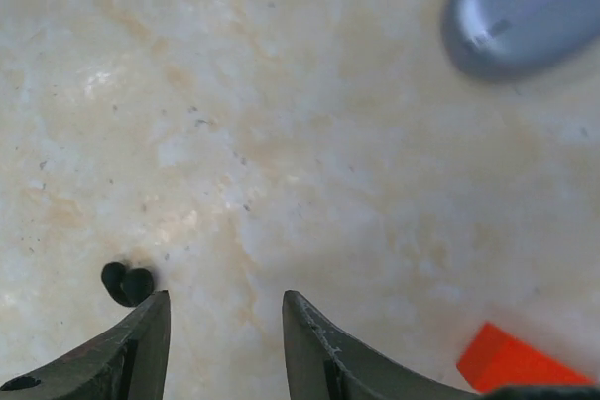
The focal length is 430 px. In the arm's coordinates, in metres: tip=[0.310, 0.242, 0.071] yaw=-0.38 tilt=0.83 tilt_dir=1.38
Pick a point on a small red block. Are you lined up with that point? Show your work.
Small red block: at (517, 359)
Spot straight below the gripper: (252, 276)
Gap right in the image ≈ 0.106 m
Gap up in the image ≈ -0.025 m
Image right, in the arm's axes = (cos(yaw), sin(yaw)) = (cos(-0.38), sin(-0.38)) = (0.929, -0.371)
Image up, in the arm's axes = (-sin(yaw), cos(yaw)) = (0.371, 0.929)
Move = gap right × image right + gap up × image up = 0.106 × (0.929, -0.371) + (-0.025) × (0.371, 0.929) = (0.089, -0.063) m
Target = tip + move = (0.310, 0.242) + (0.089, -0.063) = (0.399, 0.179) m
Length of the move = √(0.089² + (-0.063)²) = 0.109 m
Lined up (within 0.02 m)? 0.109 ≥ 0.02, so no
